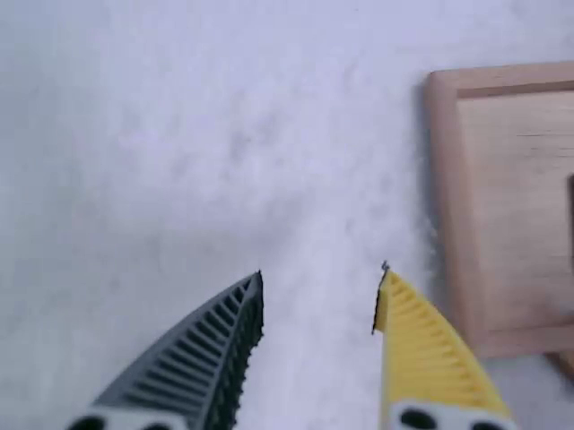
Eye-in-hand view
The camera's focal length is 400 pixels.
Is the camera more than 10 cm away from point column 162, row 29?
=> Yep.
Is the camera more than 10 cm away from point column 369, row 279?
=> Yep.
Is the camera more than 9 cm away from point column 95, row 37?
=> Yep.
